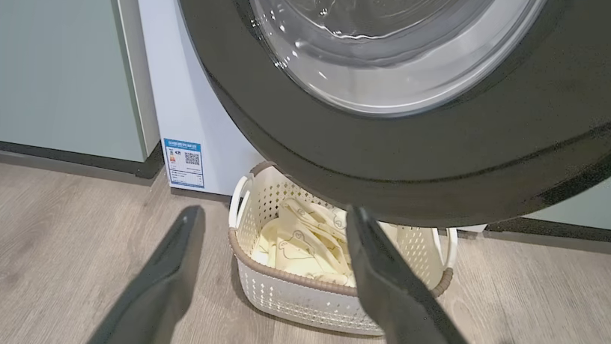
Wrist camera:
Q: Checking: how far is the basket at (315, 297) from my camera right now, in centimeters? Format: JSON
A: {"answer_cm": 47.0}
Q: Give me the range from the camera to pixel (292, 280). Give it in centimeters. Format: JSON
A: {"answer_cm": 44.6}
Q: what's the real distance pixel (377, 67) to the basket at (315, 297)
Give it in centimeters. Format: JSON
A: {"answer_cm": 32.2}
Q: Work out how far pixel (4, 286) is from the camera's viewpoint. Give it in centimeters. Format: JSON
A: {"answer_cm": 56.2}
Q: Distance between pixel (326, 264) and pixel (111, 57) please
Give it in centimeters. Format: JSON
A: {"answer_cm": 44.6}
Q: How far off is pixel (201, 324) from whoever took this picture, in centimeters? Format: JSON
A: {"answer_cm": 54.3}
